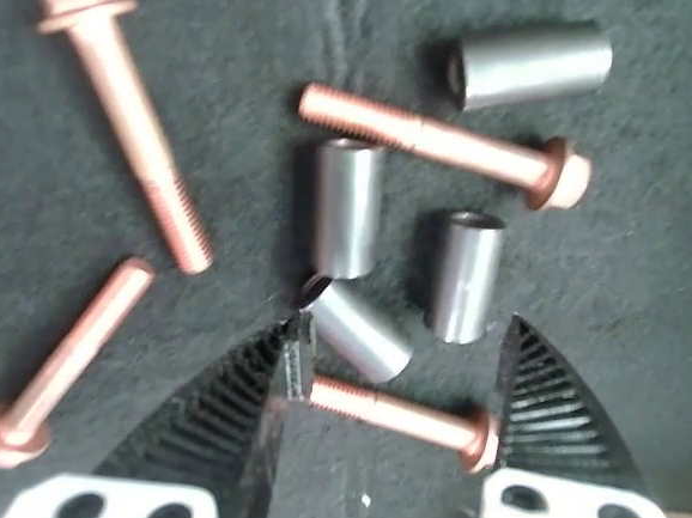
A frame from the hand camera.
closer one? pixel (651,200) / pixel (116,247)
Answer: pixel (116,247)
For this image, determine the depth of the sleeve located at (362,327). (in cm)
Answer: 17.7
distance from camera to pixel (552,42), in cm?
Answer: 15.2
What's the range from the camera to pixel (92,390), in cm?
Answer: 18.1
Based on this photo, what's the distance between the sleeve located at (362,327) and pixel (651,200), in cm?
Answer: 11.2
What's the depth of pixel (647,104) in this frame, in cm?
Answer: 18.0
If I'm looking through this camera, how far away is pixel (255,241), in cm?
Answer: 17.2
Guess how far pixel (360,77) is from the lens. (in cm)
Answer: 15.9
